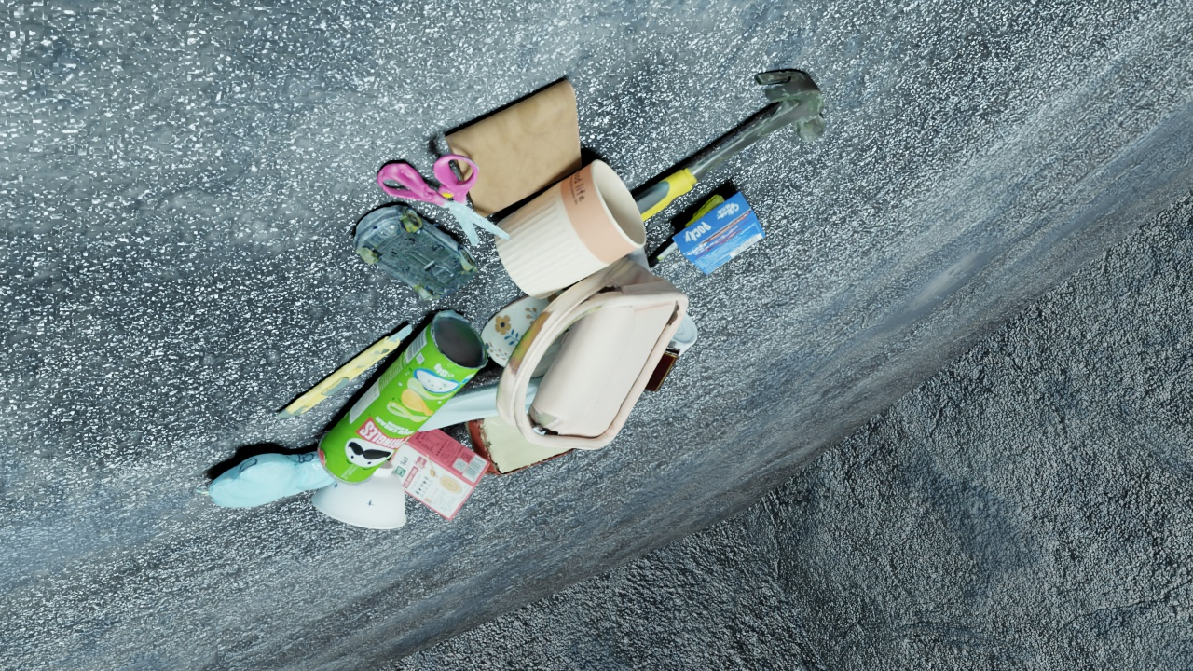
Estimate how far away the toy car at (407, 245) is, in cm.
70.3
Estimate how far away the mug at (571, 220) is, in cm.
74.7
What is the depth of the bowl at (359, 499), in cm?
105.5
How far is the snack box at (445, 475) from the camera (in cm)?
109.1
